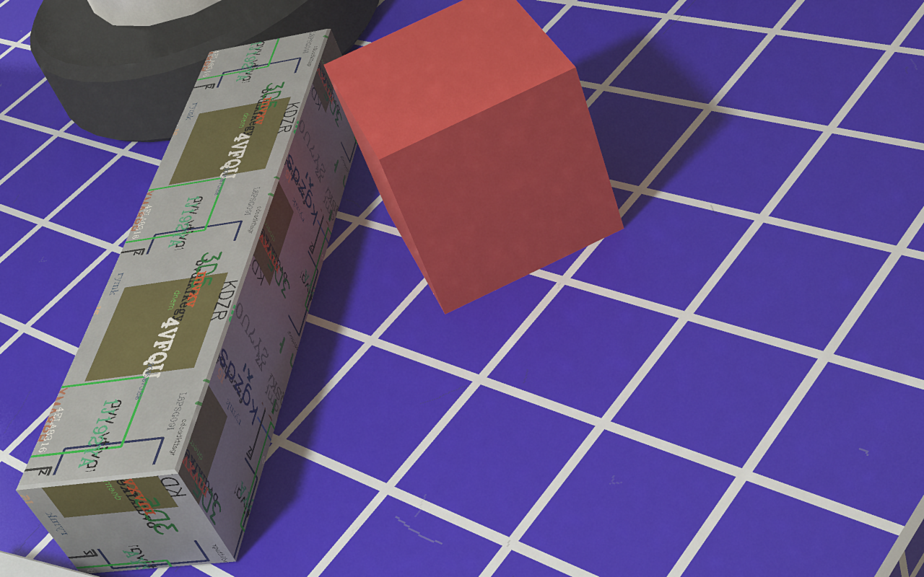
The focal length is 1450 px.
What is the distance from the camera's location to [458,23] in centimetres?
42.3

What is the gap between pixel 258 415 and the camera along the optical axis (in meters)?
0.397

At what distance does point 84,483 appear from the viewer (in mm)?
358

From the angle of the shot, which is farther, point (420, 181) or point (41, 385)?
point (41, 385)

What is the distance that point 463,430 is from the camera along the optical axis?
0.384 metres

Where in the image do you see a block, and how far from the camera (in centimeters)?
[478, 146], 39.2 centimeters

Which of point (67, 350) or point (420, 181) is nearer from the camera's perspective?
point (420, 181)

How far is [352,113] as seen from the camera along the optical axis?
404mm

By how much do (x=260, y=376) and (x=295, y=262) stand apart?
4.7 cm

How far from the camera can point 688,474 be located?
1.151ft

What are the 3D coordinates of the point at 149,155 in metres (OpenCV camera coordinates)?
(-0.116, -0.049, 0.536)

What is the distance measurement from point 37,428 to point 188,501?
0.333ft

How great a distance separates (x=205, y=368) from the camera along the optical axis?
14.78 inches

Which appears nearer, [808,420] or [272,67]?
[808,420]

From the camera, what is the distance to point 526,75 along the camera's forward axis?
392 mm

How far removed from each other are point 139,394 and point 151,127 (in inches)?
7.10

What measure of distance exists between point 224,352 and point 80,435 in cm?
4.2

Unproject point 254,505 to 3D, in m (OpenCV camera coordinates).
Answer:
(-0.055, 0.058, 0.387)
